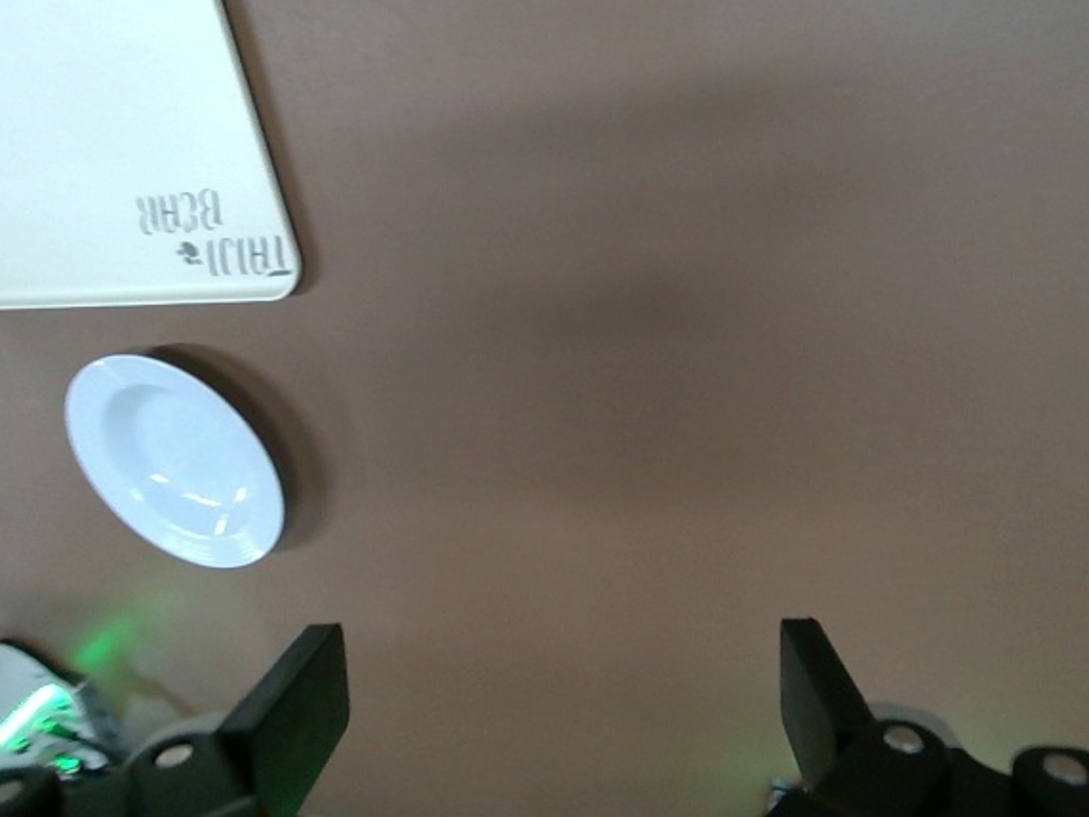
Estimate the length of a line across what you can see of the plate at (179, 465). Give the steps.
Actual span ≈ 21.9 cm
Opposite edges: (83, 370), (266, 553)
Span in the image = √((266 − 83)² + (553 − 370)²) = 259 px
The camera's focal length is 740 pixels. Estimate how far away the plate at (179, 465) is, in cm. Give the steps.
Depth = focal length × actual span / span in the image = 740 × 21.9 / 259 = 62.6 cm
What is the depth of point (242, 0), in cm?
47.4
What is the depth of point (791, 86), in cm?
40.5
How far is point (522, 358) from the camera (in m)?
0.533
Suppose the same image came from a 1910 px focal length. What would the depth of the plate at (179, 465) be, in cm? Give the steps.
Depth = focal length × actual span / span in the image = 1910 × 21.9 / 259 = 161.5 cm
